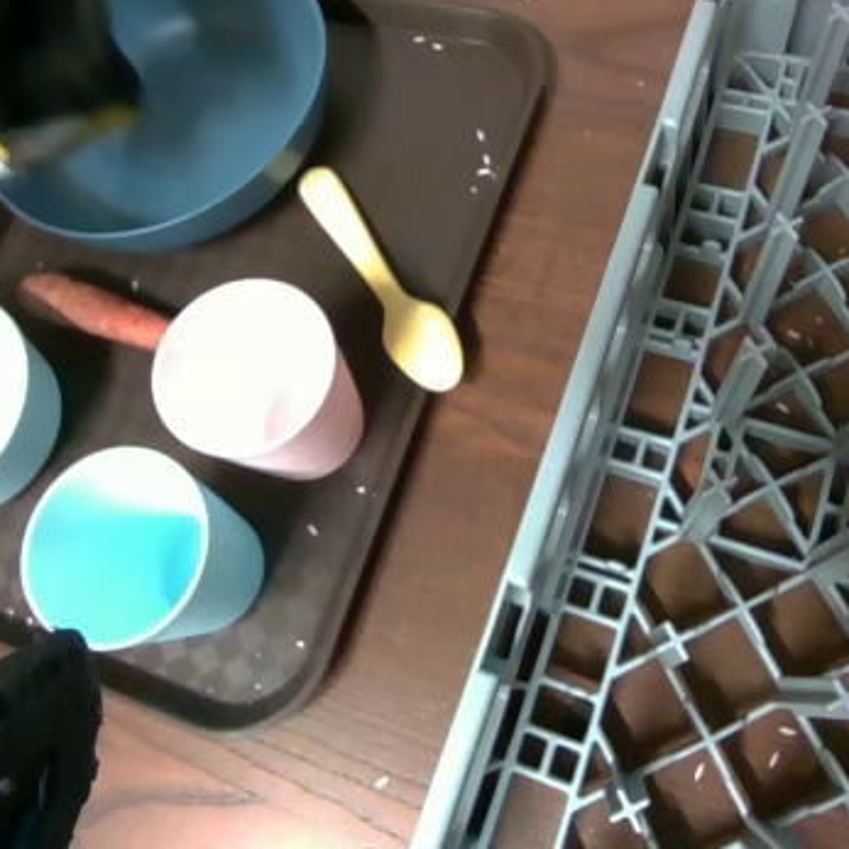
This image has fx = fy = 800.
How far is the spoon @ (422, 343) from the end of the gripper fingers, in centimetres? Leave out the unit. 29.5
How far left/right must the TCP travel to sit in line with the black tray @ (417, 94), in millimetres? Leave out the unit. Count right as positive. -35
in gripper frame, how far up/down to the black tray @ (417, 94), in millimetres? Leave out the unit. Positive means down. -44
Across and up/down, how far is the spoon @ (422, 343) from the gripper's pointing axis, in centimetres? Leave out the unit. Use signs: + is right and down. [-2.6, 6.1]
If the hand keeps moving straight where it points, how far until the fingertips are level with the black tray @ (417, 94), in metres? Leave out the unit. 0.420
